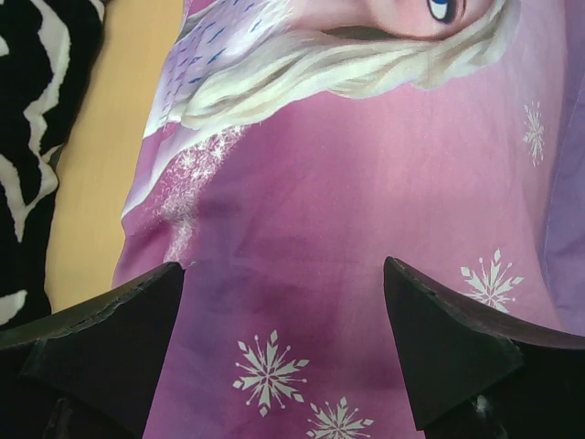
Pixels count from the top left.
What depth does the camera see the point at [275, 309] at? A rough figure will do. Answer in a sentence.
That's 0.18 metres.
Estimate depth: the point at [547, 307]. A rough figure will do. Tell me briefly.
Approximately 0.19 metres.
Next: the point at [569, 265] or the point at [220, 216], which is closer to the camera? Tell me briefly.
the point at [220, 216]
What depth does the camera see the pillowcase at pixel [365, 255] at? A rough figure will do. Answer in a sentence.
That's 0.17 metres.
